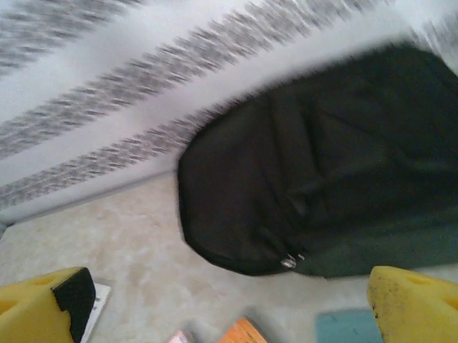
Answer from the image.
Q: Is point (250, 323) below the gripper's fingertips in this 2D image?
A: Yes.
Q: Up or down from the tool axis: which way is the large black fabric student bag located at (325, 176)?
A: Move the gripper down.
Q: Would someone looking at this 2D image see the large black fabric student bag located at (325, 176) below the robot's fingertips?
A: No.
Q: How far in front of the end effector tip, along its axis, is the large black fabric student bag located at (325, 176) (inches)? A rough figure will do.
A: It's 9in.
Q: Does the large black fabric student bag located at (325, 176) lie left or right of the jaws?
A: From what I can see, right.
